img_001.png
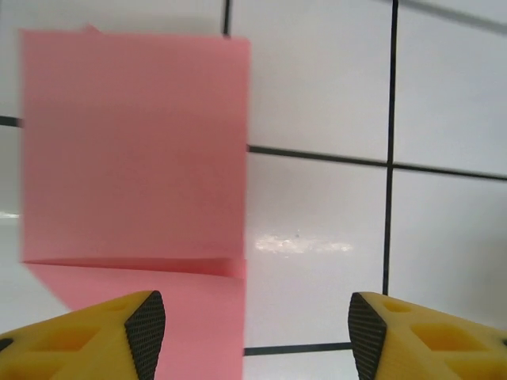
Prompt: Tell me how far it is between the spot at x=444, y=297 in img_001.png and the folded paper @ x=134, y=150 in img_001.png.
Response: 7.6 inches

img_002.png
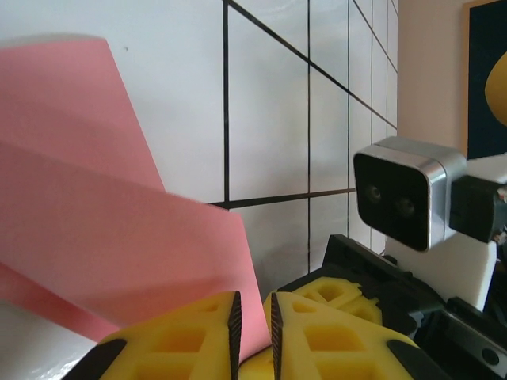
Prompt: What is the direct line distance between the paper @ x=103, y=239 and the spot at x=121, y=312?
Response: 1.0 inches

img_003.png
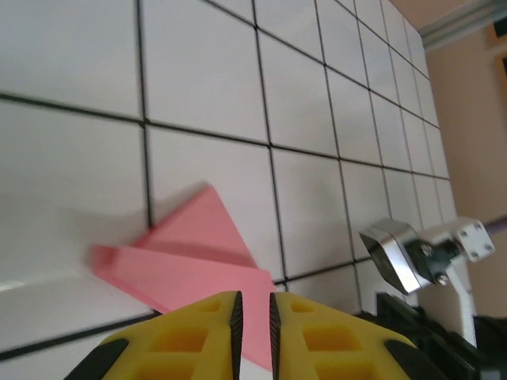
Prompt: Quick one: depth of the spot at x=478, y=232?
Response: 7.0 inches

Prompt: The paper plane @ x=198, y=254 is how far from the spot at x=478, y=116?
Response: 26.5 inches

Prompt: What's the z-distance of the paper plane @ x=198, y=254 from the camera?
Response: 6.9 inches

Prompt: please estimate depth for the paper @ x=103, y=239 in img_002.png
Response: 3.8 inches

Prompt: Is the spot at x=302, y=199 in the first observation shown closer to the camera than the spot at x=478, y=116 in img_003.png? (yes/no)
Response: yes

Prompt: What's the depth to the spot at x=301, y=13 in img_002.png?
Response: 8.7 inches

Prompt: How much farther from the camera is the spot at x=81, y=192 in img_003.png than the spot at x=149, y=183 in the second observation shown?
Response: 1.0 inches

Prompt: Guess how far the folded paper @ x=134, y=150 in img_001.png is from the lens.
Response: 5.7 inches

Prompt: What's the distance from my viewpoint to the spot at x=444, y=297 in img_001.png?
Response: 7.3 inches

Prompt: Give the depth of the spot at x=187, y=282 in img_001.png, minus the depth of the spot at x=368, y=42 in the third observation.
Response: -10.8 inches

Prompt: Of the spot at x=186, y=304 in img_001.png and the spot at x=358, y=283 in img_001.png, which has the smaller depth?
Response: the spot at x=186, y=304 in img_001.png

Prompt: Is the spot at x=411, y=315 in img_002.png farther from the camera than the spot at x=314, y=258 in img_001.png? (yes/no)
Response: no

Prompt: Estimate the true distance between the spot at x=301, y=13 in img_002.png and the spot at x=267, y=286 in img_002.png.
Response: 7.5 inches

